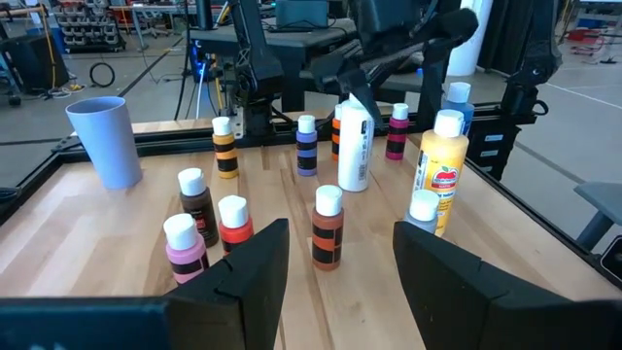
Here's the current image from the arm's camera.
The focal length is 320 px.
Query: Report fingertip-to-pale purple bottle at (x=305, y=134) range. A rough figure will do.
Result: 40 cm in a straight line.
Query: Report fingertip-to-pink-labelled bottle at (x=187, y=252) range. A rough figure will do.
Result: 22 cm in a straight line.
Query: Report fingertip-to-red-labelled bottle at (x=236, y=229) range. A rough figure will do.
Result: 22 cm in a straight line.
